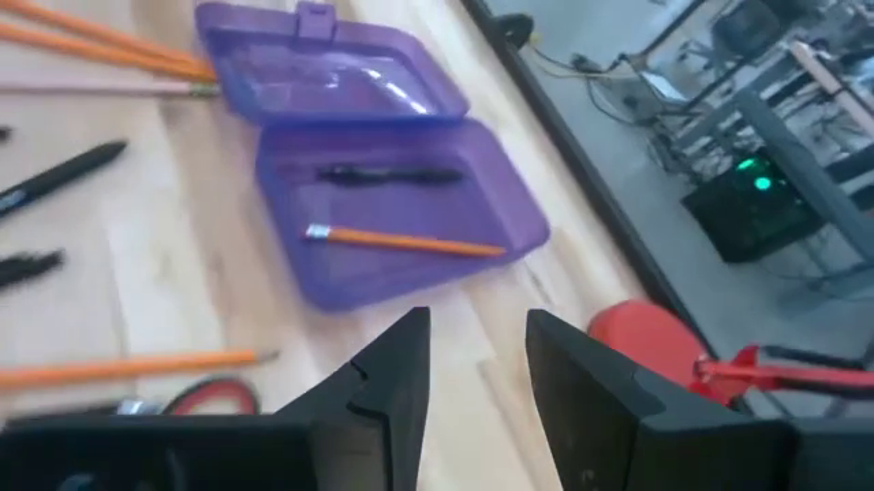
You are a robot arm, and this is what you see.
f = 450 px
Query: how far to the orange pencil @ x=320, y=232 from the fingertips
In metres, please.
Result: The fingertips are 0.221 m from the orange pencil @ x=320, y=232.
Query: Sideways and up-down adjustment to point the claw at the black pen @ x=86, y=162? In metres, please.
Result: Just 0.216 m left and 0.013 m up.
Query: Along the direction of approach, how far does the purple case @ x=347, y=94 lie ahead of the tips? In metres, please.
Result: Roughly 0.326 m ahead of the tips.
Query: Report the horizontal and vertical correction that brings the gripper in line with the purple case. In metres, please.
Result: Go 0.095 m left and 0.046 m up.
Query: What's the camera depth reading for the black pen @ x=86, y=162? In metres, please.
Result: The camera is 0.254 m from the black pen @ x=86, y=162.
